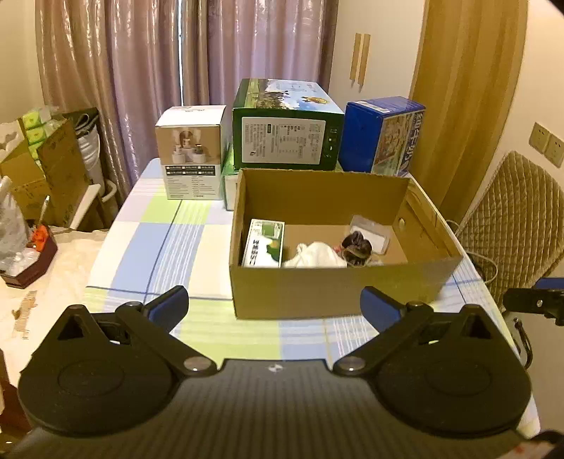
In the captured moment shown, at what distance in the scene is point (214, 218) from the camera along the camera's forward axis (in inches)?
21.35

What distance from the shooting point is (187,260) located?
45.5 cm

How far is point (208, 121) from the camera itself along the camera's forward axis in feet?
1.551

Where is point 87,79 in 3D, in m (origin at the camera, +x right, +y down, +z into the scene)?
(-1.123, -0.863, 1.088)

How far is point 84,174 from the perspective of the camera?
3.672 feet

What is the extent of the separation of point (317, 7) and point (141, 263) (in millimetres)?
1422

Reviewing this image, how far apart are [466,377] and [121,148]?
5.831ft

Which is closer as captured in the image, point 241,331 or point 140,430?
point 140,430

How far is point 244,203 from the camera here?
1.405 ft

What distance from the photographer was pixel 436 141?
2.377 feet

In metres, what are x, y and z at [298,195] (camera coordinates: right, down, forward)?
(0.042, -0.053, 0.486)

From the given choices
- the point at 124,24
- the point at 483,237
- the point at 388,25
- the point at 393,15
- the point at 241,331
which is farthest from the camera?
the point at 124,24

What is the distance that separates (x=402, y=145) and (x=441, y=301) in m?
0.398

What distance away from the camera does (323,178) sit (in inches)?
18.22

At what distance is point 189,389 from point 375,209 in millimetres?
524

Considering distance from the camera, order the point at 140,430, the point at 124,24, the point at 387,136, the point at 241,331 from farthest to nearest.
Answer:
1. the point at 124,24
2. the point at 387,136
3. the point at 241,331
4. the point at 140,430

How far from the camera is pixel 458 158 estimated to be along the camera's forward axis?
0.777m

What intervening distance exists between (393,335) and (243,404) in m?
0.051

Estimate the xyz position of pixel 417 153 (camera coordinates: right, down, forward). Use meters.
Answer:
(0.467, -0.232, 0.751)

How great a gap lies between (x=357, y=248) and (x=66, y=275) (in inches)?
35.62

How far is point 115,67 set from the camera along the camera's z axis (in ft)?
3.537

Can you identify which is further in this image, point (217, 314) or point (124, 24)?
point (124, 24)

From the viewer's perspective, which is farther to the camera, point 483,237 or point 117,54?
point 117,54
